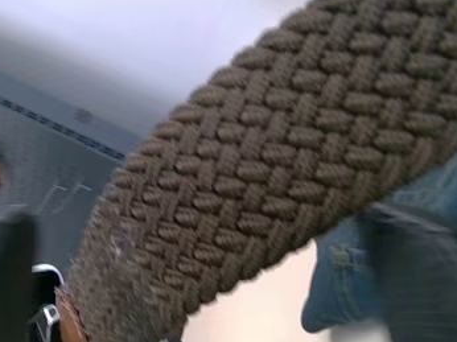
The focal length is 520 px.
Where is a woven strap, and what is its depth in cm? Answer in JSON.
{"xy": [455, 34], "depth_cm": 6.9}
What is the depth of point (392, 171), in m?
0.075
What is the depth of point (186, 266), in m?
0.088
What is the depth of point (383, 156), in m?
0.074
